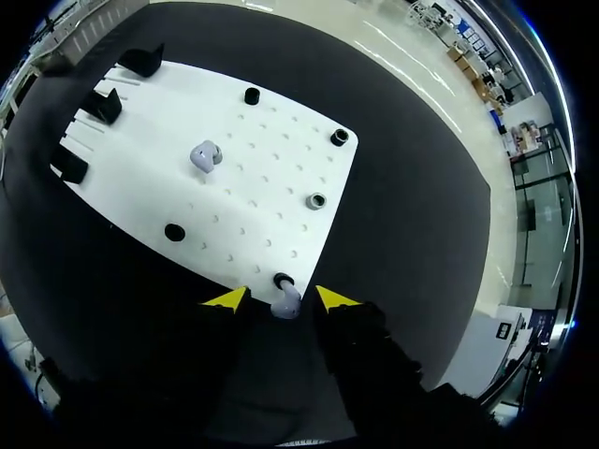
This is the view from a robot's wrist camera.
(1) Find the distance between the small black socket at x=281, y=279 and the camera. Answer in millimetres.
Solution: ~128 mm
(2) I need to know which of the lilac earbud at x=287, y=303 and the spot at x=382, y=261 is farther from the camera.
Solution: The spot at x=382, y=261
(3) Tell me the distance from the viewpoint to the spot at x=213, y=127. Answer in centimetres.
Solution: ~13.5 cm
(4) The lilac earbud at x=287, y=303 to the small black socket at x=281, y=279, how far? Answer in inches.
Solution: ~1.0 in
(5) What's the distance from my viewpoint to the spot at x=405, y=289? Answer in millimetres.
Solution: ~169 mm
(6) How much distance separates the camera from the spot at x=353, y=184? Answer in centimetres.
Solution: ~16.3 cm
